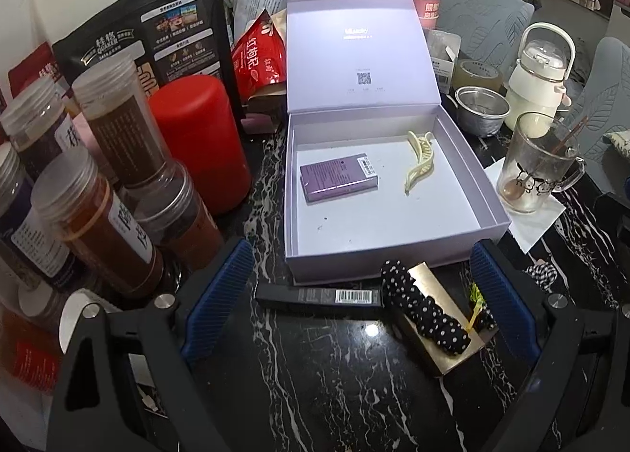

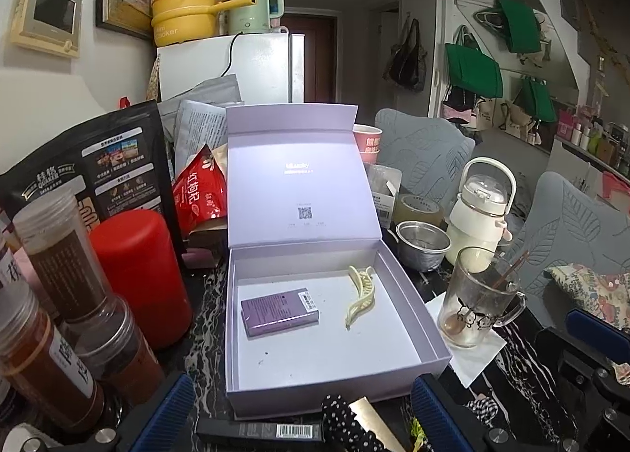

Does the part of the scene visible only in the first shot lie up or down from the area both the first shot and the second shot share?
down
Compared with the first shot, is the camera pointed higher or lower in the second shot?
higher
